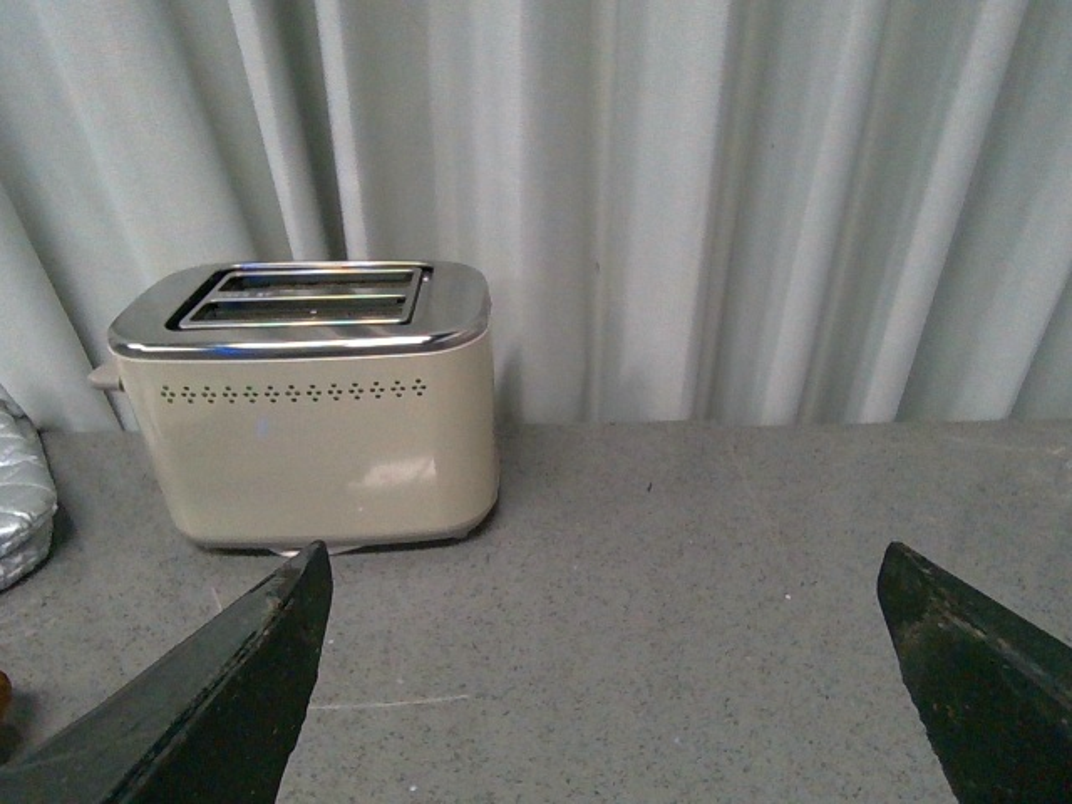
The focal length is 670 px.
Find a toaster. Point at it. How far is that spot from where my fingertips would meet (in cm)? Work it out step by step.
Where the fingertips would meet: at (589, 560), depth ≈ 10.0 cm
Toaster: at (314, 397), depth ≈ 42.9 cm
Forward = object depth - fingertip depth = 42.9 - 10.0 = 32.9 cm
Right of the fingertips ≈ -15.2 cm
Down from the fingertips ≈ -3.1 cm
Distance = √(forward² + right² + down²) = √(32.9² + (-15.2)² + (-3.1)²) = 36.4 cm
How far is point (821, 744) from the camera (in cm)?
37.3
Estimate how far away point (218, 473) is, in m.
0.46
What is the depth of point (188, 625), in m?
0.45
